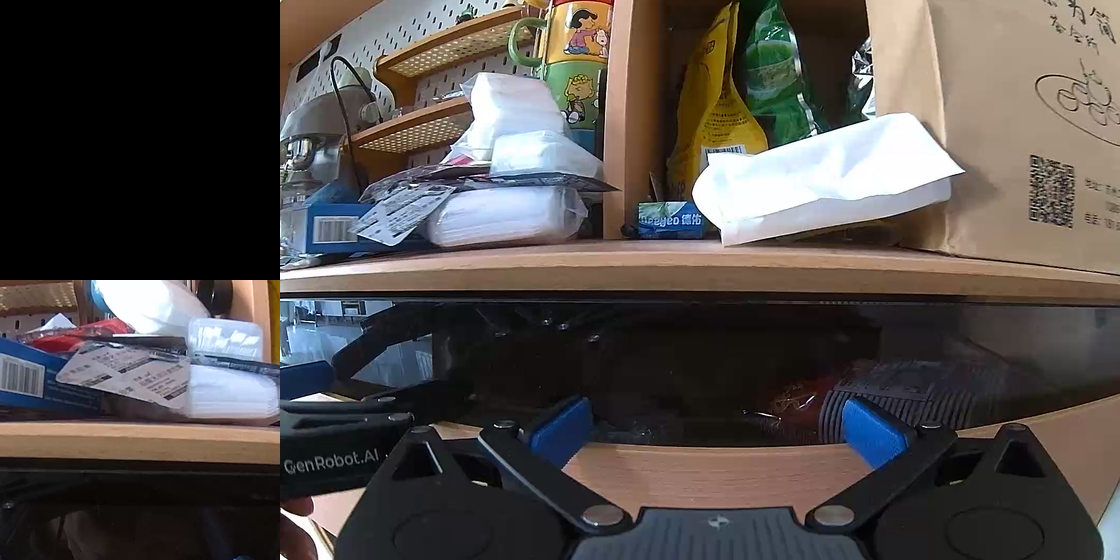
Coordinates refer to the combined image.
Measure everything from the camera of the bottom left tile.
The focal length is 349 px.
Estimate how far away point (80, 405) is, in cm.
19.6
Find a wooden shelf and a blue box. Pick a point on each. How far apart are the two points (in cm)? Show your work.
Wooden shelf: at (81, 437), depth ≈ 13.4 cm
Blue box: at (15, 378), depth ≈ 14.9 cm
Offset across the image ≈ 4.3 cm
Depth offset = 14.9 - 13.4 = 1.5 cm
Distance = √(offset across the image² + depth offset²) = √(4.3² + 1.5²) = 4.6 cm
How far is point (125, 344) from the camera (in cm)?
18.8
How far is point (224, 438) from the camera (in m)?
0.138
